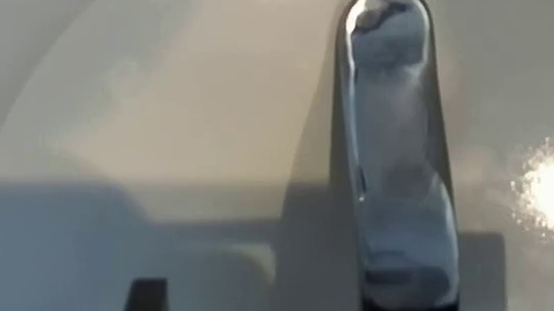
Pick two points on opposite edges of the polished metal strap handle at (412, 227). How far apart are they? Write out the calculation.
True size ≈ 2.2 cm
Opposite edges: (353, 231), (455, 225)
Size in pixels = √((455 − 353)² + (231 − 225)²) = 102 px
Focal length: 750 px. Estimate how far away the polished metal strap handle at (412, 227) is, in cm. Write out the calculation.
Distance from the camera = focal length × true size / size in pixels = 750 × 2.2 / 102 = 16.2 cm
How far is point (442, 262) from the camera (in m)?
0.16
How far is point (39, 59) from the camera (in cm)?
19.0
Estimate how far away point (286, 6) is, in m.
0.18
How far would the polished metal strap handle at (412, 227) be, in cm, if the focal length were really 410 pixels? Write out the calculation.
Distance from the camera = focal length × true size / size in pixels = 410 × 2.2 / 102 = 8.8 cm
